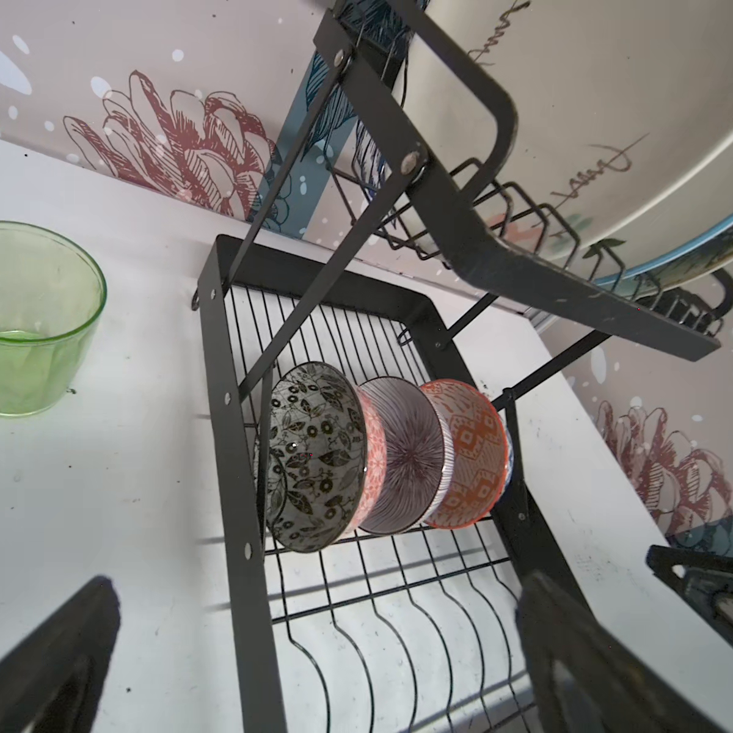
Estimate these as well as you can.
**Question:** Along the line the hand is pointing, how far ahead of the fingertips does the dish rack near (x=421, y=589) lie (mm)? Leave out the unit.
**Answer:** 161

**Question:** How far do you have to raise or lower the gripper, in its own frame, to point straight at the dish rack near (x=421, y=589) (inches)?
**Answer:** down 8.8

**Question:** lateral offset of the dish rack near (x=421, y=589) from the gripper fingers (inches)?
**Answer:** right 3.5

